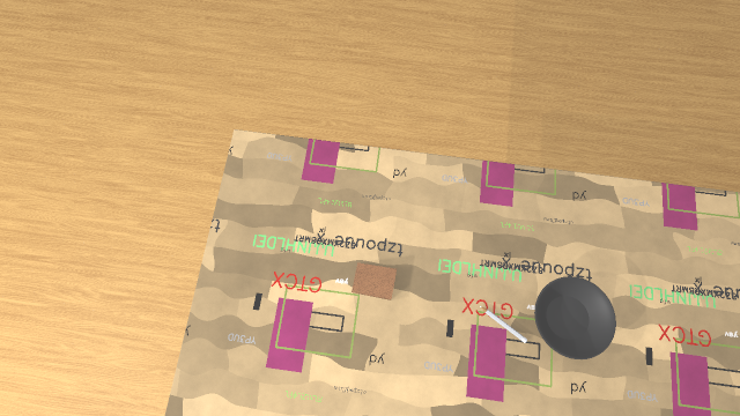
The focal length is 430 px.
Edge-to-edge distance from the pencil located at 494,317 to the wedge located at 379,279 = 16.9 centimetres
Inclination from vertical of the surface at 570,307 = 90°
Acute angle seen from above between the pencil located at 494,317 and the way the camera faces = 52°
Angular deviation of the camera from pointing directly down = 16°
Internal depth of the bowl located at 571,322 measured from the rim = 3.1 centimetres
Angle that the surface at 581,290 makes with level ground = 39°
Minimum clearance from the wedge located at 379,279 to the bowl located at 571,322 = 26.1 centimetres
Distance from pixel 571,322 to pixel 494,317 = 14.6 centimetres
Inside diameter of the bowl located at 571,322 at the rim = 14.4 centimetres
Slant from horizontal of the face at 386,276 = 15°
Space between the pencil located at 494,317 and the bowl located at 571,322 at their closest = 3.0 centimetres
